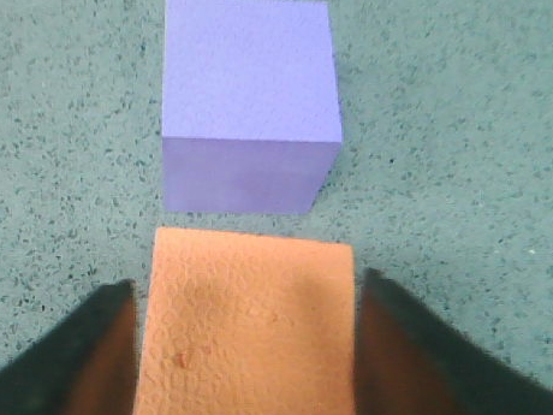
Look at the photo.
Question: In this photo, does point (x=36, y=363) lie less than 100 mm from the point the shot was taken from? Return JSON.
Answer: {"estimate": true}

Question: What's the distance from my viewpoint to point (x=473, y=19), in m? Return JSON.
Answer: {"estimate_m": 0.311}

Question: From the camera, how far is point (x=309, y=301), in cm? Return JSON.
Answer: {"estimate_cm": 17.0}

